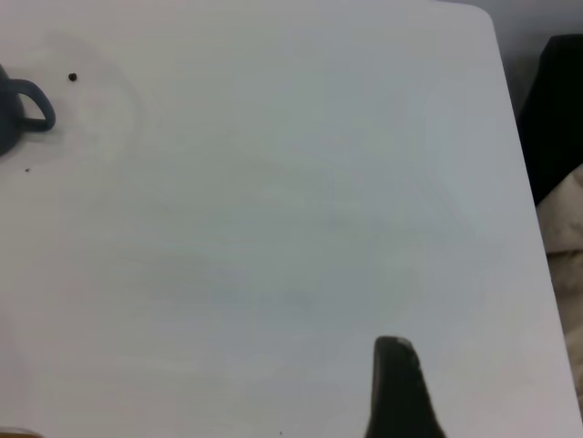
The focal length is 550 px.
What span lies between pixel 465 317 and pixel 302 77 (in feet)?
1.079

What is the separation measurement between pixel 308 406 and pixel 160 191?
25.4 cm

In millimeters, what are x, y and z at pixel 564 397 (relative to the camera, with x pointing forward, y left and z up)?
(491, -244, -153)

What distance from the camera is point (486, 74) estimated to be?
0.686 metres

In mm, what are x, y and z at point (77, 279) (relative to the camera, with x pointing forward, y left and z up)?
(506, 189, -51)

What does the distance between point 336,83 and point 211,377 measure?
369 millimetres

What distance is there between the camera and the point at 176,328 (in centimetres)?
49.1

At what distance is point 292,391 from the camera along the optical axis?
0.471m

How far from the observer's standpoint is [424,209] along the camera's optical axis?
0.577 metres

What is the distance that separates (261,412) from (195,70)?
1.289ft

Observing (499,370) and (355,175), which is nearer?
(499,370)

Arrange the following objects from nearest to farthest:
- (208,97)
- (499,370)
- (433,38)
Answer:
1. (499,370)
2. (208,97)
3. (433,38)

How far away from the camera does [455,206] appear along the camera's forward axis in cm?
58.3

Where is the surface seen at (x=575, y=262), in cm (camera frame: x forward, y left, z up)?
(63.3, -32.6, -4.4)

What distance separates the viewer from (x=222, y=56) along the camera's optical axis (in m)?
0.664

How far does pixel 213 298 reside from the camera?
0.508 metres

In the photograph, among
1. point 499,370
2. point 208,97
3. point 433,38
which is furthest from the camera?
point 433,38

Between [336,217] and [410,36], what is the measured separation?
0.962 ft

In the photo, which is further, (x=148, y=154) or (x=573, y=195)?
(x=573, y=195)

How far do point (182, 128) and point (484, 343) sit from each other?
37.5 centimetres

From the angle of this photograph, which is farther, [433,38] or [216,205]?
[433,38]

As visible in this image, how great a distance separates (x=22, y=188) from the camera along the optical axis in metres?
0.550

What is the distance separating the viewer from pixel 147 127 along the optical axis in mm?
601
